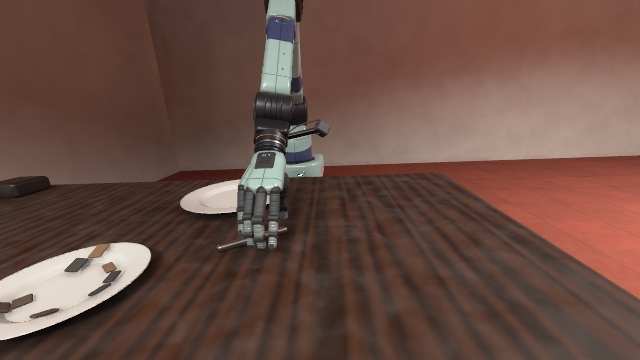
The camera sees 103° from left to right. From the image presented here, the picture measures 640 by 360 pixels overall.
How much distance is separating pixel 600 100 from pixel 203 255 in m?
5.83

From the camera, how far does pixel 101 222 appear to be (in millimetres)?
591

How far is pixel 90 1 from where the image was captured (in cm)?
301.8

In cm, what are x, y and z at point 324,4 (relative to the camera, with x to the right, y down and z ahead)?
(6.7, -260.4, 377.4)

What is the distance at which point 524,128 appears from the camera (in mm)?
4073

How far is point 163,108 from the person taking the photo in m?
4.23

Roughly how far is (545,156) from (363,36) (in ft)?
11.62

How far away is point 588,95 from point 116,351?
19.083 ft

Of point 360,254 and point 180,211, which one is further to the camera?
point 180,211

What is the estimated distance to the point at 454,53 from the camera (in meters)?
3.84

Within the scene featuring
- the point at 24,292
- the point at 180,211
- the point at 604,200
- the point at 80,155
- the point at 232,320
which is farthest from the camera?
the point at 80,155

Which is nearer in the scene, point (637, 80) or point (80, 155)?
point (80, 155)

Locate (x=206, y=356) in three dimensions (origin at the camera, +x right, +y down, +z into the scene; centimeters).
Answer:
(-11.3, 17.5, 25.3)

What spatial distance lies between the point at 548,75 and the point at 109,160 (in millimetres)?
6282

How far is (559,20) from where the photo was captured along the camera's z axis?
3.64 m

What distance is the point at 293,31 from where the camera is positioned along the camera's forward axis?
60.5 cm

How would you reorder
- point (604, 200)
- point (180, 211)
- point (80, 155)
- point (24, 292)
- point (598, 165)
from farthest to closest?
point (598, 165) > point (80, 155) > point (604, 200) > point (180, 211) > point (24, 292)

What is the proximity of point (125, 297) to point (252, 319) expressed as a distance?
18.9cm

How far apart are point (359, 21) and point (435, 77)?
1.44 metres

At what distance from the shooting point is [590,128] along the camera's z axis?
4011 mm

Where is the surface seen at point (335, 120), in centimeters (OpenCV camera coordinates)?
(25.8, -98.9, 422.8)

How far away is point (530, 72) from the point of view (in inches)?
151.48

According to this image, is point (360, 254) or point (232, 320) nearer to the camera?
point (232, 320)
